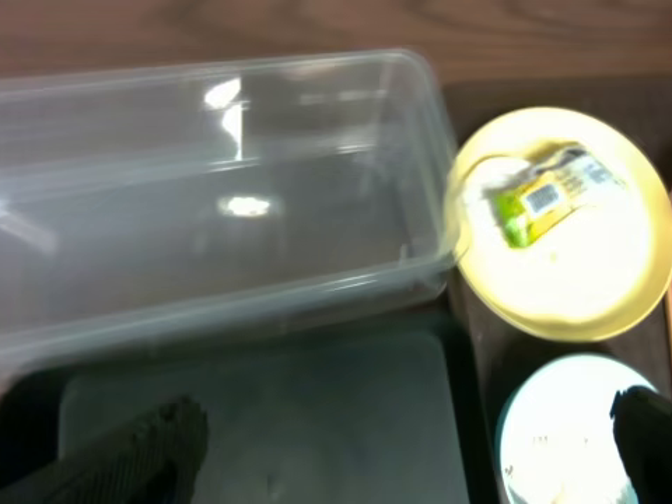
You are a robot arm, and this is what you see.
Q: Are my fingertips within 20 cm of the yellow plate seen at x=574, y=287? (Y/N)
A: N
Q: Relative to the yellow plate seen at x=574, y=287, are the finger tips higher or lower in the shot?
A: lower
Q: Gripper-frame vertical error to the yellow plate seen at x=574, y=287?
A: 10.4 cm down
